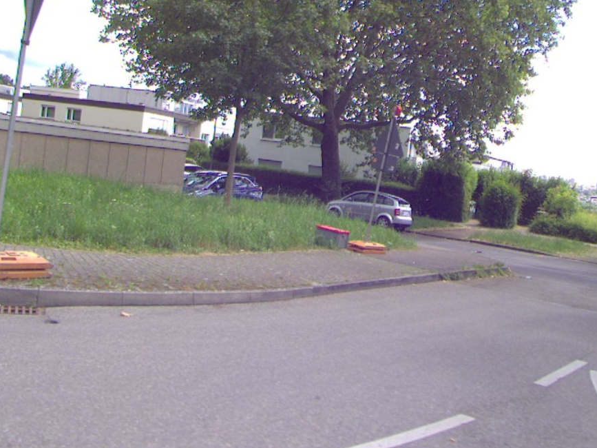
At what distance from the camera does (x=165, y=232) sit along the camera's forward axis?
1013cm

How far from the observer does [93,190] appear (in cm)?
1174

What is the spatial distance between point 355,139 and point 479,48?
901 inches

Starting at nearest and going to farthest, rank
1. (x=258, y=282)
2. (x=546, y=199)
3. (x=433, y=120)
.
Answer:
1. (x=258, y=282)
2. (x=433, y=120)
3. (x=546, y=199)

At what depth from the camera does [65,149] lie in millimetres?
17486

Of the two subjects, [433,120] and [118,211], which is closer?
[118,211]

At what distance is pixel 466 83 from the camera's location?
2849cm

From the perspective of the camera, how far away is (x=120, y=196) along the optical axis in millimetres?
11993

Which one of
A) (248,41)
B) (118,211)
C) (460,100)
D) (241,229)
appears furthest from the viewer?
(460,100)

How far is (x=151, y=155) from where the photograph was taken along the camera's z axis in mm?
19681

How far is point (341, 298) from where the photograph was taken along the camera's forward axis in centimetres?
925

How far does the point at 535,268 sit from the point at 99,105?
52.4m

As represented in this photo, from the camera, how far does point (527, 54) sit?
30116mm

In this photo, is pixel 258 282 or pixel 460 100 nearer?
pixel 258 282

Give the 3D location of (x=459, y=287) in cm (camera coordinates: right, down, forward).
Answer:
(292, 109, 1214)

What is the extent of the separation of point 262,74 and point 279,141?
115 feet

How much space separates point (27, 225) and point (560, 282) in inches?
468

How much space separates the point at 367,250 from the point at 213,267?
5199 millimetres

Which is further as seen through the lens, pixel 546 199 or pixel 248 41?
pixel 546 199

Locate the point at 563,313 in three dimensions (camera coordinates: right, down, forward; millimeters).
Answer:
(4226, 1363, 10619)

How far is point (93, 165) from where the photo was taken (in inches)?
716

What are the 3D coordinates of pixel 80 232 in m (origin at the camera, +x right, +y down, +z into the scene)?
(-2.89, 0.10, 9.43)

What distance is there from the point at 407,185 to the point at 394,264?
28.3 metres
